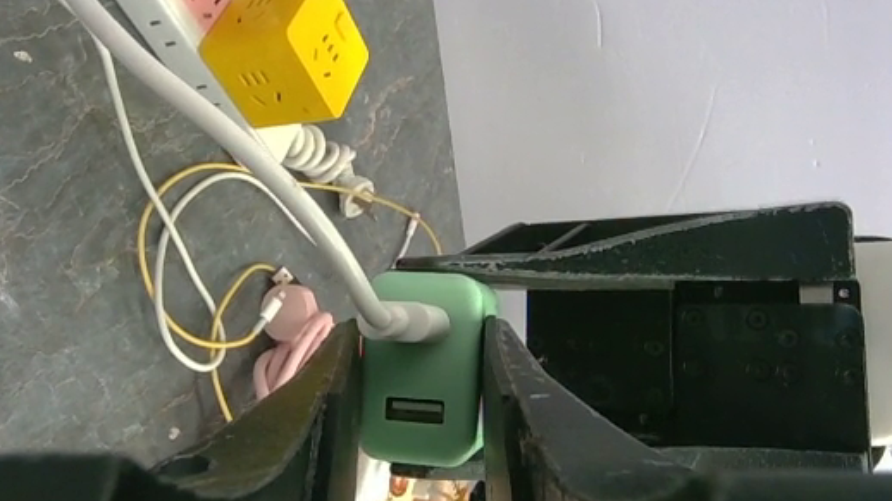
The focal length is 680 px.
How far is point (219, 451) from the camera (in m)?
0.075
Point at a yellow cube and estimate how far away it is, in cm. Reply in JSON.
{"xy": [284, 47], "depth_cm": 33.4}
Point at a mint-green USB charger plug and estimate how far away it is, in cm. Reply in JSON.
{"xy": [422, 388], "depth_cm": 13.9}
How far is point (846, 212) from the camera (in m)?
0.180
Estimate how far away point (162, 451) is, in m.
0.359
